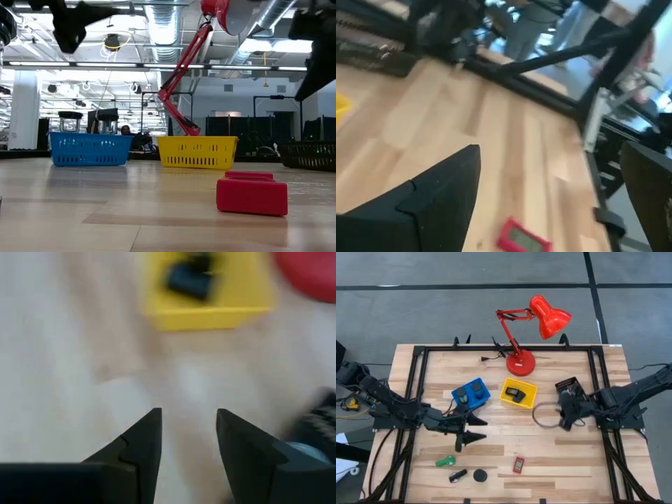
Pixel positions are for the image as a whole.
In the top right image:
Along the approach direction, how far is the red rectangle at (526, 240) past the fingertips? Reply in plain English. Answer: 16.4 cm forward.
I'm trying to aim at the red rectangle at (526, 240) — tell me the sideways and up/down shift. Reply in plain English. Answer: 1.4 cm to the left and 21.1 cm down in the gripper frame.
